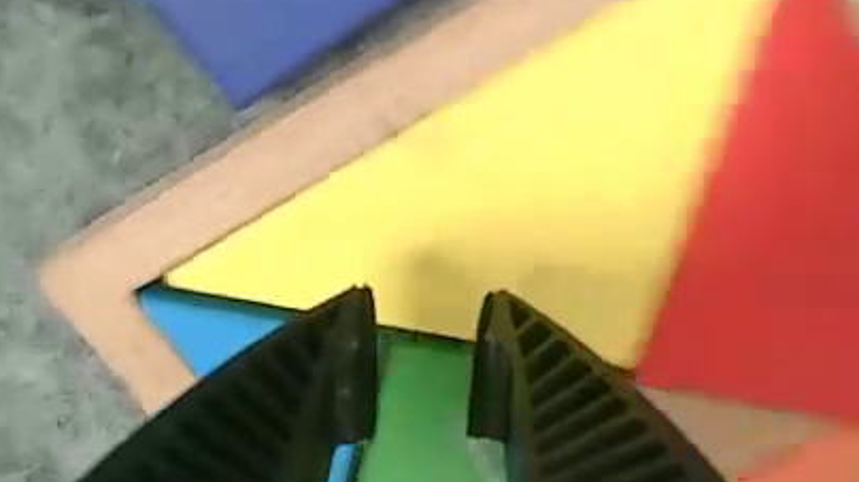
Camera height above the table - 0.129 m
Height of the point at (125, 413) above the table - 0.000 m
